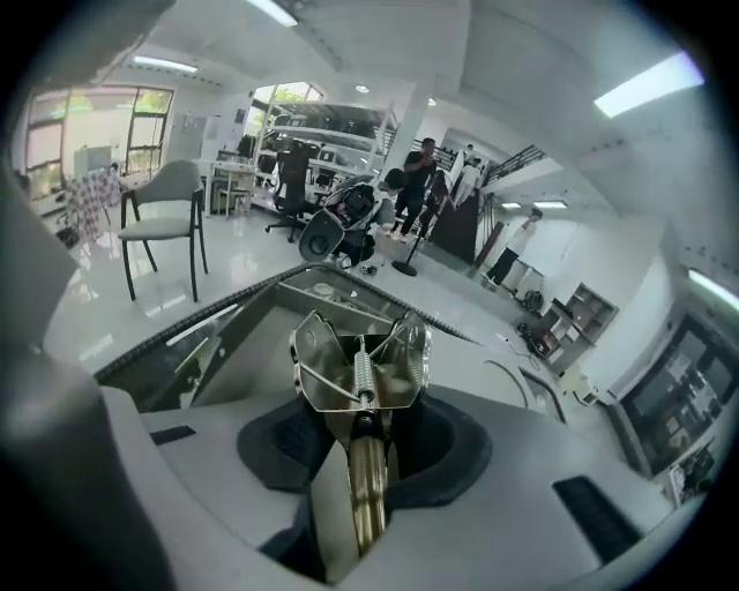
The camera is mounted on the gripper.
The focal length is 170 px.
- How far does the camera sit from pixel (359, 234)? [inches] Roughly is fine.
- Approximately 55 in.
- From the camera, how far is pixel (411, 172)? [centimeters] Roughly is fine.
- Approximately 205 cm.
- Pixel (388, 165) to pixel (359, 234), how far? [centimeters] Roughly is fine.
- Approximately 147 cm.
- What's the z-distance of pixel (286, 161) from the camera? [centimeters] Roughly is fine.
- Approximately 147 cm.
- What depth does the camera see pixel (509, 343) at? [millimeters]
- Approximately 1830 mm.
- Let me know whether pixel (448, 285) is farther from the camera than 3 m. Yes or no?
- No.
